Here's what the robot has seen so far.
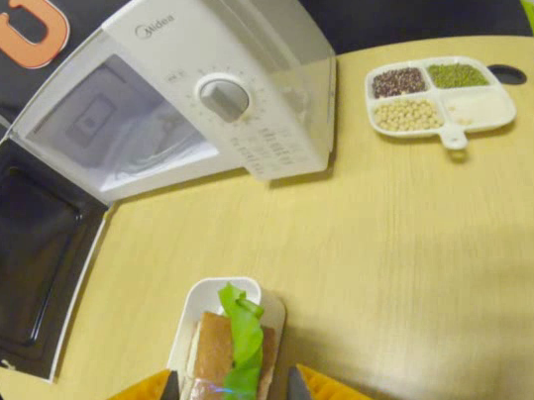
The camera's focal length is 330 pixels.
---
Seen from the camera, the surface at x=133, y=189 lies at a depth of 45cm.
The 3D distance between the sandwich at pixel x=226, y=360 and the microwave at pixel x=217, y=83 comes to 21cm.
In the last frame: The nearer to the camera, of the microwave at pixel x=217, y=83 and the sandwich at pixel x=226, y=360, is the sandwich.
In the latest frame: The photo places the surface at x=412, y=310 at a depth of 19cm.
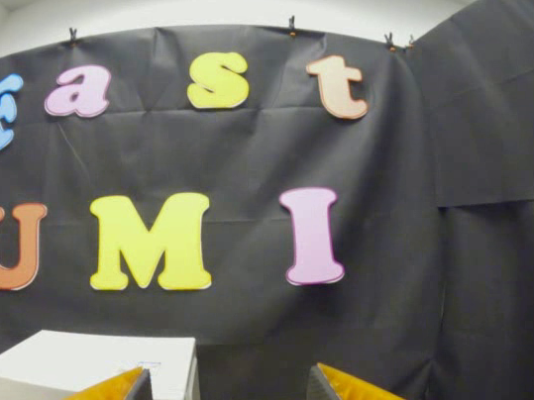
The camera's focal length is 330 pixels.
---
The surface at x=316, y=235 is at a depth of 90cm.
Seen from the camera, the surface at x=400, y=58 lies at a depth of 110cm.
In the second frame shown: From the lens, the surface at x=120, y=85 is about 93cm away.
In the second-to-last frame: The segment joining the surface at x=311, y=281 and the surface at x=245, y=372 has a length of 14cm.
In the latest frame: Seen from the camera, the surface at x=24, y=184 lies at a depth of 79cm.
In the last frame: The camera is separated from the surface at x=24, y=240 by 75cm.
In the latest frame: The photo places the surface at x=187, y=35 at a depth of 100cm.
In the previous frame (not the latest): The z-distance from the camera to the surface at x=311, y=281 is 25cm.
